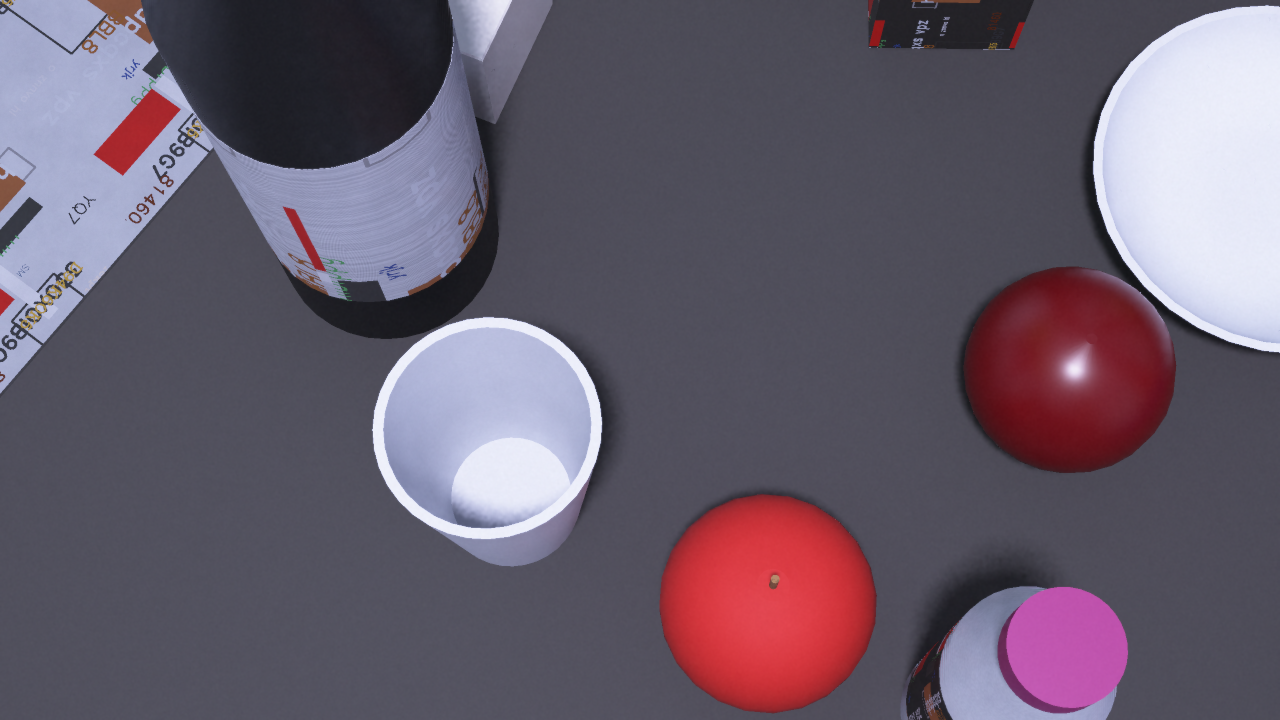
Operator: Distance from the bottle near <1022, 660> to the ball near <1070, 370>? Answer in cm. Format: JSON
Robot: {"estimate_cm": 13}
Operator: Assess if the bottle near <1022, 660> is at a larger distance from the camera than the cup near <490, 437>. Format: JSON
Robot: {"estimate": false}
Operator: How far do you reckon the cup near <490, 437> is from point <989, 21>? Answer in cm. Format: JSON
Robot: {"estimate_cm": 23}
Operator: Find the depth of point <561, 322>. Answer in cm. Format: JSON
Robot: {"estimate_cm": 64}
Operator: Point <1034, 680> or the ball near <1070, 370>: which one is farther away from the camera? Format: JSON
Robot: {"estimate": "ball near <1070, 370>"}
